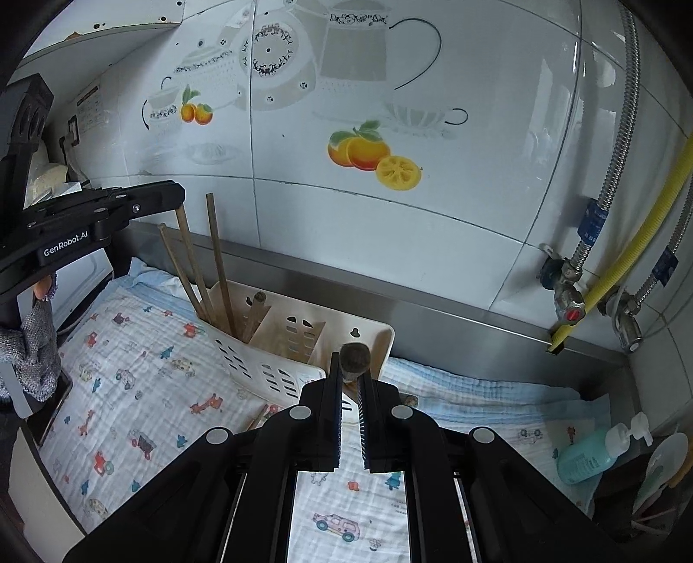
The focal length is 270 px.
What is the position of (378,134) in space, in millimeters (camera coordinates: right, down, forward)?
(31, -155, 224)

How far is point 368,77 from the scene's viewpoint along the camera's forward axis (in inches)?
7.34

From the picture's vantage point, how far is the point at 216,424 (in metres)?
0.286

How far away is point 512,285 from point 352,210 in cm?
21.3

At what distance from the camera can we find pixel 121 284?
43.5 cm

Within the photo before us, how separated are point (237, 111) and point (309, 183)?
130mm

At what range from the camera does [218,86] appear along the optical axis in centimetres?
21.8

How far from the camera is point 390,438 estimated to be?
72mm

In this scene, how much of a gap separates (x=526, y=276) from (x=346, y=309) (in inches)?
9.29

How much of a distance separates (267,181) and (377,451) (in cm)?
31.0

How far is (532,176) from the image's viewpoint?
19.5 cm

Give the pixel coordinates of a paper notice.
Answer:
(89, 111)

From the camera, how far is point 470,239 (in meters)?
0.265

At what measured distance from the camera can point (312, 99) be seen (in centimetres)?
21.5

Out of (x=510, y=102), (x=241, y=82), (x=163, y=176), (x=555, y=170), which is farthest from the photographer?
(x=163, y=176)

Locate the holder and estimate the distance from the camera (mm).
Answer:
(303, 342), 298 mm

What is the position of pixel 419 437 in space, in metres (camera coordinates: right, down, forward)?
(0.021, 0.041, 0.067)

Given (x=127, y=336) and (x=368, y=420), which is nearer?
(x=368, y=420)

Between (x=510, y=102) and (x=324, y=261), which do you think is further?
(x=324, y=261)
